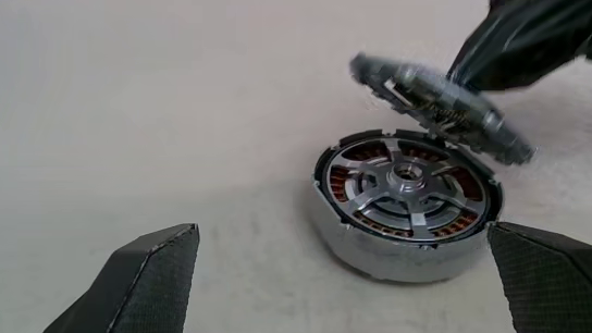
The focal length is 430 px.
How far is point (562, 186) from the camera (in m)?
0.218
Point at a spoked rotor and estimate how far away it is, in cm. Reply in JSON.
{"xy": [411, 176], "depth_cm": 19.0}
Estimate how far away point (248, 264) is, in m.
0.183
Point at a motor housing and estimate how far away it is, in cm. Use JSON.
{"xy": [391, 259], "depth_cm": 16.5}
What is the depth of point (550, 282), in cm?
7.8
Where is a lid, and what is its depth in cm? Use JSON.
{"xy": [440, 108], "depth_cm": 16.4}
